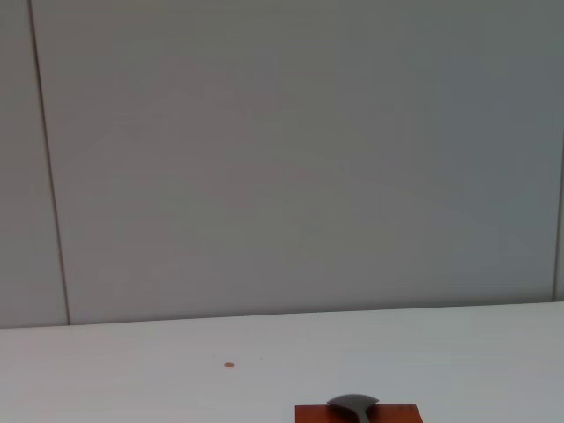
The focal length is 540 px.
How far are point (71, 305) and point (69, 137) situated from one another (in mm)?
133

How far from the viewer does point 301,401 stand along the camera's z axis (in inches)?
11.95

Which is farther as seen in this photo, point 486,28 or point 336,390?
point 486,28

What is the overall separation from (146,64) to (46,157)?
103 mm

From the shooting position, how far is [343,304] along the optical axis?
44.0 centimetres

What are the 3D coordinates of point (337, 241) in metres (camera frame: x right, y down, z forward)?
(0.050, 0.022, 0.429)

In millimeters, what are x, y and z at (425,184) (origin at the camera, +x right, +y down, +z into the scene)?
(117, -23, 422)

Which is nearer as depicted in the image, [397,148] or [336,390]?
[336,390]

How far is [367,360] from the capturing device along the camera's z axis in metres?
0.350

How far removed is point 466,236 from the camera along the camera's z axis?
1.419 feet

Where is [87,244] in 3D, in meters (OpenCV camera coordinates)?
(-0.147, 0.024, 0.421)

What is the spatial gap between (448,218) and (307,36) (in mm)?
178

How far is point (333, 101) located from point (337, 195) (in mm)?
72

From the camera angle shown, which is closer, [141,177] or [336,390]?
[336,390]

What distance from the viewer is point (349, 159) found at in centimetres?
41.6

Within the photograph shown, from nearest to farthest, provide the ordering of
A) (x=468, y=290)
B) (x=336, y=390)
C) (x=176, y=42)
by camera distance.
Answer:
(x=336, y=390), (x=176, y=42), (x=468, y=290)

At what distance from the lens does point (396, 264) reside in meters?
0.435

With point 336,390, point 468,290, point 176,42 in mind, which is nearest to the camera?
point 336,390

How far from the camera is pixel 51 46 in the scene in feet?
1.277

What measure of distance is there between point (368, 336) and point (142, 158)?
21.4cm

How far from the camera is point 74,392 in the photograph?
32.5 centimetres

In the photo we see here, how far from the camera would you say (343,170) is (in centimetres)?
41.8

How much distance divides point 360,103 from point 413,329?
0.568 ft
